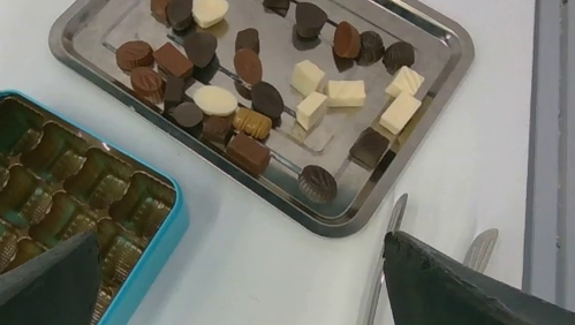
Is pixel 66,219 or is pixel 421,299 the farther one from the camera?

Pixel 66,219

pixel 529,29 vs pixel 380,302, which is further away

Pixel 529,29

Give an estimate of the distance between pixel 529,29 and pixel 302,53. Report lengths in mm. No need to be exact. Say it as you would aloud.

Two hundred thirty millimetres

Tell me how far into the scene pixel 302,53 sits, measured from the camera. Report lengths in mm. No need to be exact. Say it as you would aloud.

Four hundred eighty-seven millimetres

